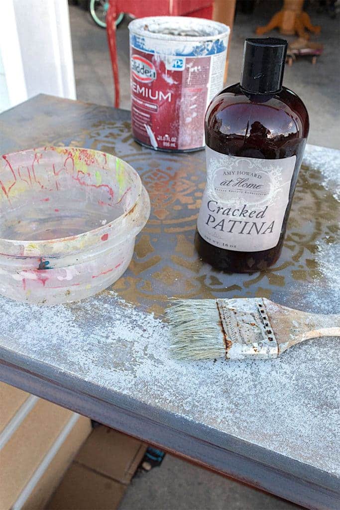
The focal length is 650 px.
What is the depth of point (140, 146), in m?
0.73
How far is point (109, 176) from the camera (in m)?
0.56
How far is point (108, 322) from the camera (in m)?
0.47
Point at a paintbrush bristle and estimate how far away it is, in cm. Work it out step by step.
Location: (195, 329)
Opposite edges: (182, 299), (208, 358)
Size in the image = √((208 − 182)² + (358 − 299)²) = 64 px
Physical size ≈ 4.4 cm
Depth = focal length × physical size / size in the image = 650 × 4.4 / 64 = 44.7 cm
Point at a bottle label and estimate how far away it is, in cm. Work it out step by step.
Location: (244, 200)
Opposite edges: (225, 249), (262, 159)
Size in the image = √((262 − 225)² + (249 − 159)²) = 97 px
Physical size ≈ 7.2 cm
Depth = focal length × physical size / size in the image = 650 × 7.2 / 97 = 48.2 cm
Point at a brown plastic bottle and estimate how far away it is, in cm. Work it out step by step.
Location: (250, 162)
Opposite edges: (236, 270), (271, 38)
Size in the image = √((271 − 236)² + (270 − 38)²) = 235 px
Physical size ≈ 17.0 cm
Depth = focal length × physical size / size in the image = 650 × 17.0 / 235 = 47.0 cm
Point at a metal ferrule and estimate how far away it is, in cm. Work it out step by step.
Location: (247, 332)
Opposite edges: (217, 299), (271, 357)
Size in the image = √((271 − 217)² + (357 − 299)²) = 79 px
Physical size ≈ 5.4 cm
Depth = focal length × physical size / size in the image = 650 × 5.4 / 79 = 44.4 cm
